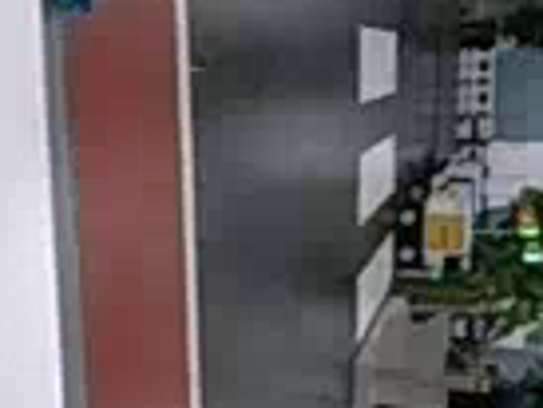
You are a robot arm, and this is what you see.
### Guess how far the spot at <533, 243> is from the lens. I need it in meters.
roughly 9.34 metres

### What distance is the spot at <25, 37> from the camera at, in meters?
roughly 0.50 metres

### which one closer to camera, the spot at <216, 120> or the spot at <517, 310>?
the spot at <216, 120>

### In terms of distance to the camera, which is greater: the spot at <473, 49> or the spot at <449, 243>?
the spot at <473, 49>

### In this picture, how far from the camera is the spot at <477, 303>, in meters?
roughly 8.81 metres

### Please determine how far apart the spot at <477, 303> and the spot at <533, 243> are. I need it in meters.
roughly 0.99 metres

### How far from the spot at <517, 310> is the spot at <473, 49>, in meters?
roughly 6.86 metres

